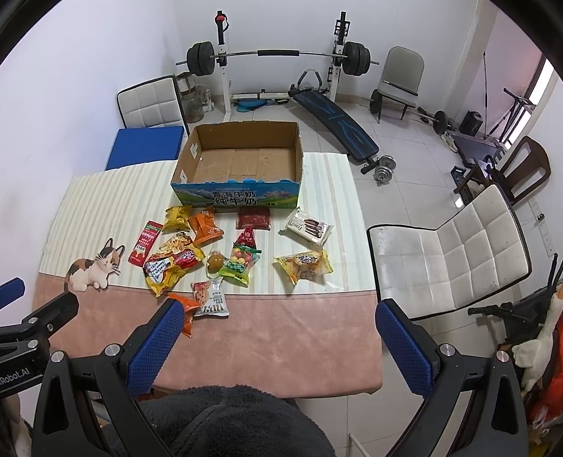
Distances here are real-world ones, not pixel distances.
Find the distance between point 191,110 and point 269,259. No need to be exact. My estimate is 201 centimetres.
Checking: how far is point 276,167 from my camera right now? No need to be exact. Maybe 69 centimetres.
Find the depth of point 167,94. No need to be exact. Its depth is about 100 centimetres.
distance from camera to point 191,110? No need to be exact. About 190 centimetres.
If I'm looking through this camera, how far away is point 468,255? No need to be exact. Point 468,255 sits about 72 centimetres away.
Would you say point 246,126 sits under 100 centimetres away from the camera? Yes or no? yes
